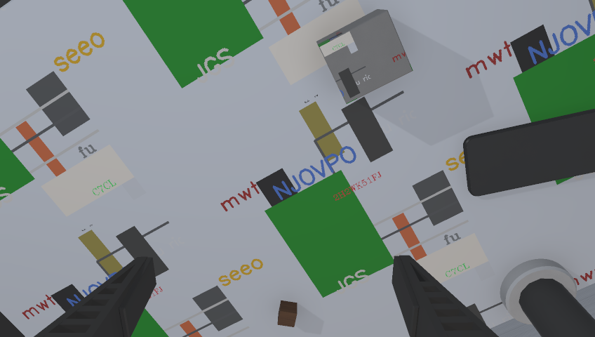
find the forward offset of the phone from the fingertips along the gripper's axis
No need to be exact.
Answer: Roughly 329 millimeters
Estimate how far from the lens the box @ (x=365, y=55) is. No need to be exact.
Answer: Roughly 424 millimeters
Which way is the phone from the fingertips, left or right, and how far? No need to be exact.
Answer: Right: 279 millimeters
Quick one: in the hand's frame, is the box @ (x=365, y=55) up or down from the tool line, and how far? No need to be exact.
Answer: Up: 52 millimeters
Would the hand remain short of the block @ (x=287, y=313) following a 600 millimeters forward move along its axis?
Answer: No
